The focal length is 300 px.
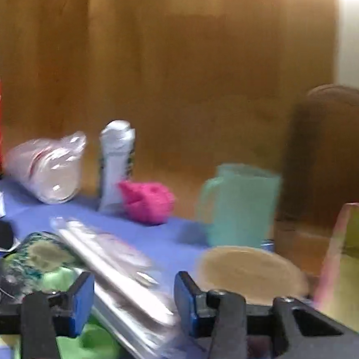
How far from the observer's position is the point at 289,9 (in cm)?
37.1

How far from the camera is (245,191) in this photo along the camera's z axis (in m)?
0.345

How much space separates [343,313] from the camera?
0.803ft

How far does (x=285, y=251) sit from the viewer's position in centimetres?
37.4

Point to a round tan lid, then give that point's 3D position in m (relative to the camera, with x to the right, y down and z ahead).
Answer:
(251,271), at (0.058, 0.071, 0.223)

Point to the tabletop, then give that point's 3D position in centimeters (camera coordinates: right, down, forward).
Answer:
(43, 214), at (-19.1, 4.7, 39.0)

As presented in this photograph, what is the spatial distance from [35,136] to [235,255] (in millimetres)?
503

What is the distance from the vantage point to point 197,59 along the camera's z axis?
17.29 inches

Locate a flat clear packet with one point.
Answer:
[117,267]

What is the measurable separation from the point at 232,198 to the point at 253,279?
14.7cm

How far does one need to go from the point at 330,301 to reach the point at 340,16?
378mm

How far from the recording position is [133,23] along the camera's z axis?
1.467ft

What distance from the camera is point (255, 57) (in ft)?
1.349

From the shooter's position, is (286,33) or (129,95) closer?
(286,33)

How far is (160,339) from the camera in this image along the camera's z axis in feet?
0.563

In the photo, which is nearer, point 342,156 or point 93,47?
point 342,156

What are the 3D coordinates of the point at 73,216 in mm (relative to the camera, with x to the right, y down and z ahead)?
(-147, 51, 399)

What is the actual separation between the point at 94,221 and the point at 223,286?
0.242m

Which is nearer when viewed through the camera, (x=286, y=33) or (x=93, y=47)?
(x=286, y=33)

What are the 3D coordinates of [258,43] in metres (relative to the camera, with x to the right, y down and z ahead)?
(0.122, -0.200, 0.402)
